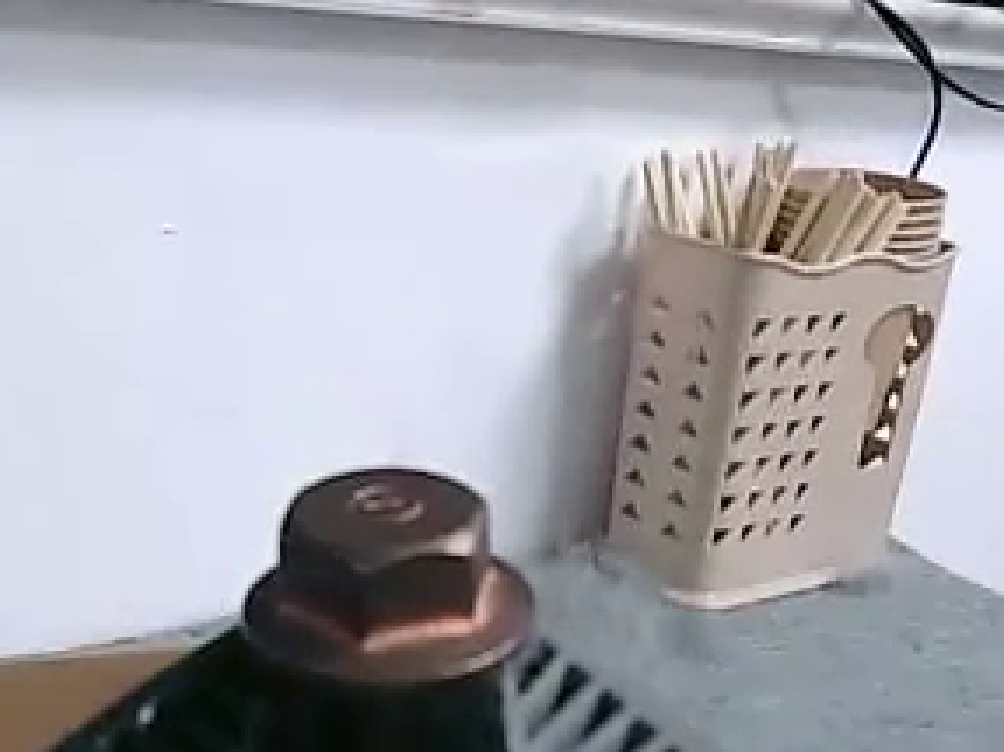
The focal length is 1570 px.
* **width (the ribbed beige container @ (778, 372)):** 12.1 cm.
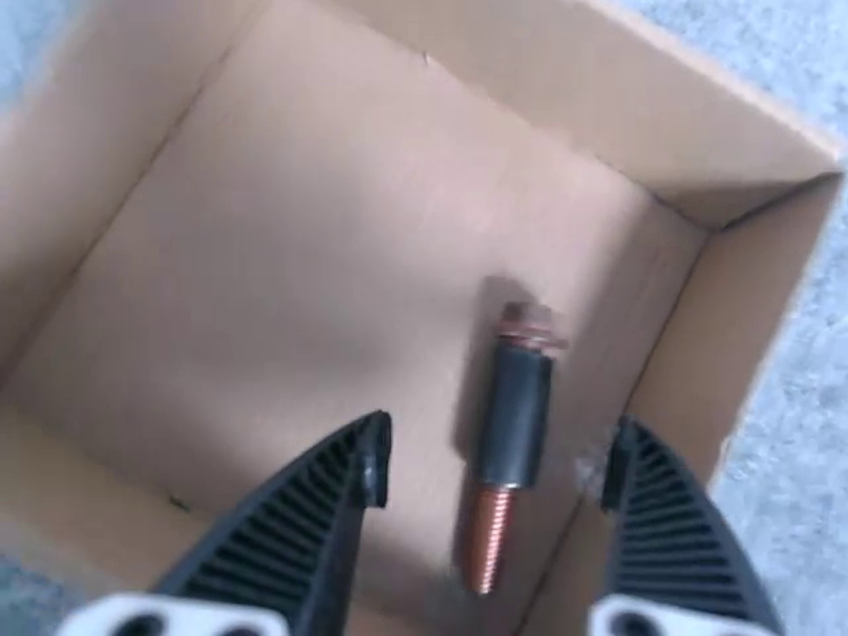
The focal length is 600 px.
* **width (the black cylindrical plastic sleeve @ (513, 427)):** 1.6 cm.
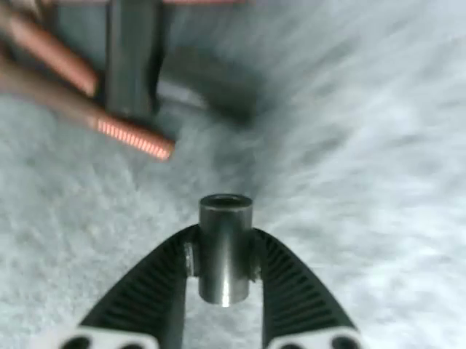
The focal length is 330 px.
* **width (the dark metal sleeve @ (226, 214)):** 1.7 cm.
